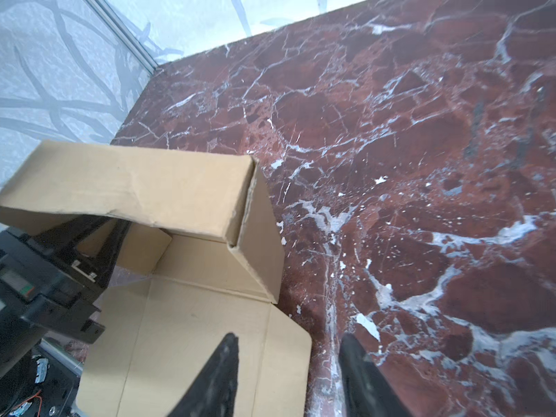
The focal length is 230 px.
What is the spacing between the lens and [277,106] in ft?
1.430

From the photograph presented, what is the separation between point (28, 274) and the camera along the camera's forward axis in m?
0.151

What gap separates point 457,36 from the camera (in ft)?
1.101

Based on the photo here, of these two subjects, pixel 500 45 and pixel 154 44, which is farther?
pixel 154 44

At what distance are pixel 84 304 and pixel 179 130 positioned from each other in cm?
44.3

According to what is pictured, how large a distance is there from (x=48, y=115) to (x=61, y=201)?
0.695 meters

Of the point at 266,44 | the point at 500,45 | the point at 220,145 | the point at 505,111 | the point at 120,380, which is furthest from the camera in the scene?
the point at 266,44

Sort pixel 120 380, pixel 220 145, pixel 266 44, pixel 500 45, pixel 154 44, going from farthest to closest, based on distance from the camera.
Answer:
pixel 154 44 > pixel 266 44 > pixel 220 145 > pixel 500 45 > pixel 120 380

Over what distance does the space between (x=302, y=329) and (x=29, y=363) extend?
0.436 metres

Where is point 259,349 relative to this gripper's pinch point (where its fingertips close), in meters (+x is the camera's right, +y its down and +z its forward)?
(-0.020, 0.075, 0.130)

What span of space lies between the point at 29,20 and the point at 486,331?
0.993 meters

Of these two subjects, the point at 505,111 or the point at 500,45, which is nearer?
the point at 505,111

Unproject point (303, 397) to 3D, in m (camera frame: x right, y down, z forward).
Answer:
(0.024, 0.163, 0.214)

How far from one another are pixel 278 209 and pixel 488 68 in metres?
0.322

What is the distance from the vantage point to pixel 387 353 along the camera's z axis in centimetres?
21.3

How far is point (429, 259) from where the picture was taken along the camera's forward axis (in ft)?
0.759

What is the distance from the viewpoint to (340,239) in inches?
10.96

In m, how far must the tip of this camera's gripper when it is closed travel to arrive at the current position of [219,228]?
0.056

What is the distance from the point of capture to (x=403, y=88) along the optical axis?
33.6cm

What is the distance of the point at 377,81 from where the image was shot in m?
0.361

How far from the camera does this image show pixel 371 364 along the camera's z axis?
0.243 ft

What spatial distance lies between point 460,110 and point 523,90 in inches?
2.50

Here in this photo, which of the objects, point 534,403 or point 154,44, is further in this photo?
point 154,44

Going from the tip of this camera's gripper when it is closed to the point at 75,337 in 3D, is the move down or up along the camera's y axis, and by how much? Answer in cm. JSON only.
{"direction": "down", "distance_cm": 3.3}

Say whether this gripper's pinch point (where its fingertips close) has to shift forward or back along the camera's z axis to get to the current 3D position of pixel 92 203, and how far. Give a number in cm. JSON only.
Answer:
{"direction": "forward", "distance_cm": 3.7}

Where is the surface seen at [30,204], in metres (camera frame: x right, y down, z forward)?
(-0.138, -0.002, 0.136)

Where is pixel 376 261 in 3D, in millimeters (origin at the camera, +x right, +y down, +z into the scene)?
(107, 54, 252)
